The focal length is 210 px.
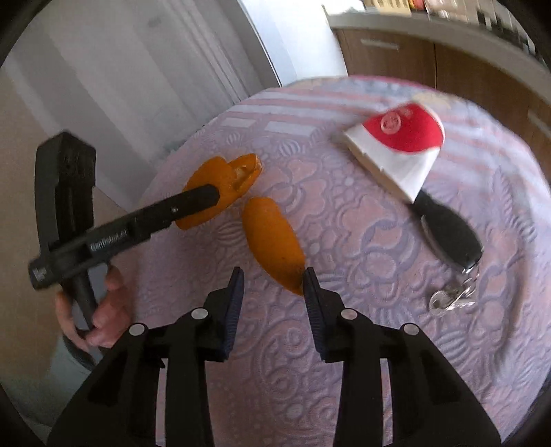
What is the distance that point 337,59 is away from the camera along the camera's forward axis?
21.31 inches

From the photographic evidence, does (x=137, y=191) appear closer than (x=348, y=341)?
No

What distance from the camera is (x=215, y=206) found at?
0.557ft

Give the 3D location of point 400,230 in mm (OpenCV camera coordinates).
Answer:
(91, 5, 135)

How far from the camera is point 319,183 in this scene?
0.18 m

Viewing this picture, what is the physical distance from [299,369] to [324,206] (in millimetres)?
125

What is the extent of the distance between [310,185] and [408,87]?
0.23 meters

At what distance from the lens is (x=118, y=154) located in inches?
33.03

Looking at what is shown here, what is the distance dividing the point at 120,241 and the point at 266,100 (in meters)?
0.30

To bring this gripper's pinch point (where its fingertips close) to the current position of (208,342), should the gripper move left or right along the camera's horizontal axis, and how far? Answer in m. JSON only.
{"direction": "left", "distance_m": 0.025}

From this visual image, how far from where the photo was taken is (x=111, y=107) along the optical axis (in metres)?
0.66

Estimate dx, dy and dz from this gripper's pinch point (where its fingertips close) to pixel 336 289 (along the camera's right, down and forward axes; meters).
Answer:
(0.040, 0.008, 0.005)

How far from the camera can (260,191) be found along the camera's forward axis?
0.670ft

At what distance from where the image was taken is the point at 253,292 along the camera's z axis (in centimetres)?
15.5

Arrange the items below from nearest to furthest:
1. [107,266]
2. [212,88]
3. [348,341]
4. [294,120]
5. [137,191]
[348,341], [107,266], [294,120], [212,88], [137,191]

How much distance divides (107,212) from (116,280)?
0.78 meters

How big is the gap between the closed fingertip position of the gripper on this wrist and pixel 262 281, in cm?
3.0

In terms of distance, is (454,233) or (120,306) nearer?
(454,233)

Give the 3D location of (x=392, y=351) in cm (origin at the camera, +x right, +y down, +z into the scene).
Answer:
(4.5, 4.9, 6.2)

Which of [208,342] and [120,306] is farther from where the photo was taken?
[120,306]

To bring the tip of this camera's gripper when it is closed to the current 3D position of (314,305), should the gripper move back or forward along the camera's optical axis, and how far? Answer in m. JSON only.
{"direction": "back", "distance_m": 0.039}

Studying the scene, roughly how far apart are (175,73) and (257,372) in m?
1.06

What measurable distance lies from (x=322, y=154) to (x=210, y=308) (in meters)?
0.17

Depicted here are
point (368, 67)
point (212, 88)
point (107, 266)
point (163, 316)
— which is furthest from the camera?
point (212, 88)

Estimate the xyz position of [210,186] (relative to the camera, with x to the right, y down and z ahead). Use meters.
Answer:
(-0.051, -0.030, 0.162)

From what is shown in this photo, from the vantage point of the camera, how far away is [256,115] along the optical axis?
0.941 feet

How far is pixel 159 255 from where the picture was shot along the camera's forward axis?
217 mm
